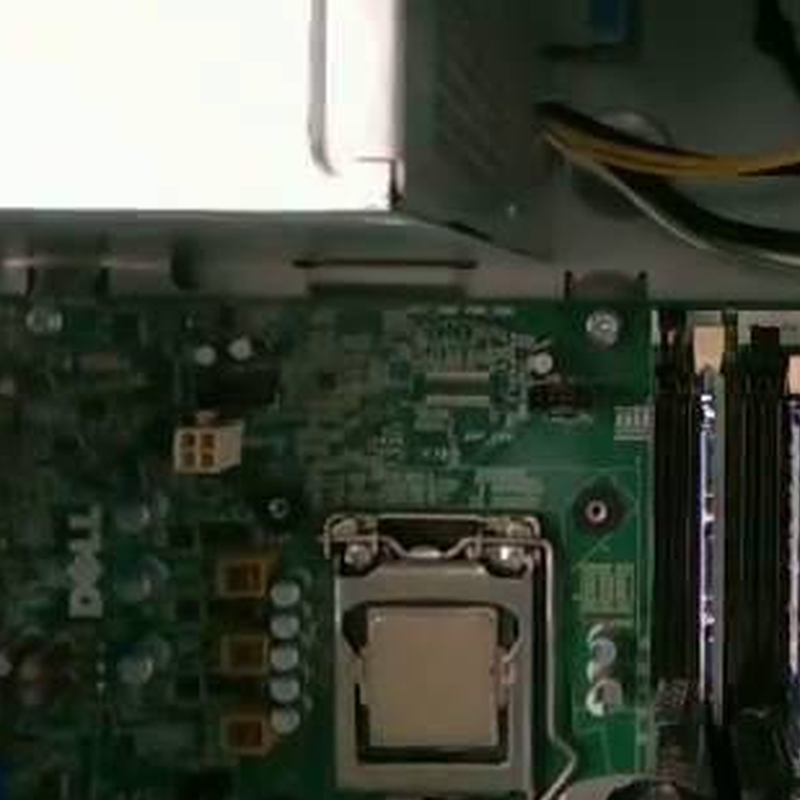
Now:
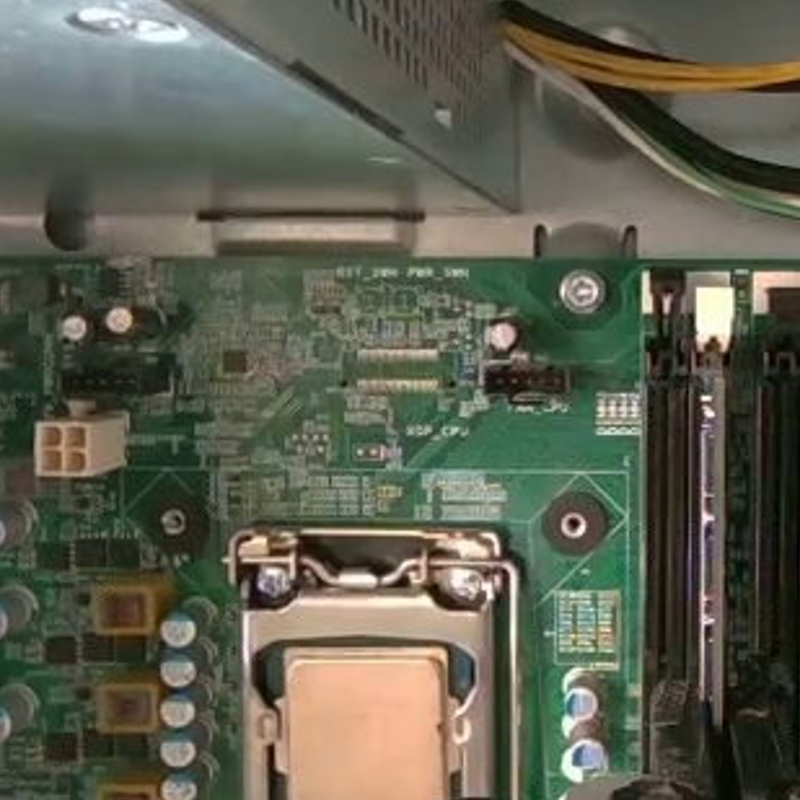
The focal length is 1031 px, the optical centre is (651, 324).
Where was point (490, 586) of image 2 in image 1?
[530, 559]
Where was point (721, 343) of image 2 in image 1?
[713, 369]
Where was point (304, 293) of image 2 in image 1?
[383, 327]
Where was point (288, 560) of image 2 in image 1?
[371, 538]
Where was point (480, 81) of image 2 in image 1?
[526, 163]
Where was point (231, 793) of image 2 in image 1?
[324, 723]
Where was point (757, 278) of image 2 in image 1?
[742, 316]
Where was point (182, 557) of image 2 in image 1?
[285, 536]
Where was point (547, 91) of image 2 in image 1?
[576, 167]
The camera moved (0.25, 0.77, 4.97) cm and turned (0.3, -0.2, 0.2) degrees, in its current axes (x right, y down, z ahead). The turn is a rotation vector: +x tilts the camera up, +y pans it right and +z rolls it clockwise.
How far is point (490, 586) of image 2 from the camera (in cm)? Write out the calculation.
In image 1: (530, 559)
Lens distortion: small
Without the rotation = (530, 559) rotated by (-0.3, 0.2, -0.2) degrees = (534, 565)
Disparity in x = 534 − 490 = 44 px
Pixels from centre = 534 − 651 = -117 px
Depth = (focal length × move right − pixels from centre × move ahead) / disparity = (1031 × 0.25 − (-117) × 4.97) / 44 = (257.75 − (-581.49)) / 44 = 839.24 / 44 = 19.1 cm
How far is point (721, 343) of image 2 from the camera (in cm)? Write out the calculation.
In image 1: (713, 369)
Lens distortion: small
Without the rotation = (713, 369) rotated by (-0.3, 0.2, -0.2) degrees = (717, 374)
Disparity in y = 374 − 343 = 31 px
Pixels from centre = 374 − 324 = 50 px
Depth = (focal length × move down − pixels from centre × move ahead) / disparity = (1031 × 0.77 − 50 × 4.97) / 31 = (793.87 − 248.5) / 31 = 545.37 / 31 = 17.6 cm
